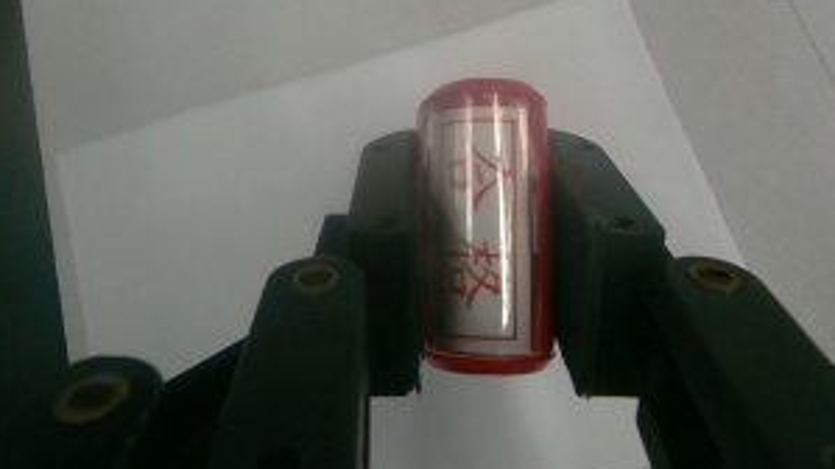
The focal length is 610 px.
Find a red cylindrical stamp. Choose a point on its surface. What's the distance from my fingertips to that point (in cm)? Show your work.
Where the fingertips would meet: pixel (471, 182), depth ≈ 11.2 cm
Red cylindrical stamp: pixel (484, 115), depth ≈ 9.1 cm
Forward = object depth - fingertip depth = 9.1 - 11.2 = -2.1 cm
Right of the fingertips ≈ 0.0 cm
Down from the fingertips ≈ -1.1 cm
Distance = sqrt(forward^2 + right^2 + down^2) = sqrt((-2.1)^2 + 0.0^2 + (-1.1)^2) = 2.4 cm
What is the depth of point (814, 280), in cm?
14.1
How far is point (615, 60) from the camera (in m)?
0.156
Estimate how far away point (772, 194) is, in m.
0.147
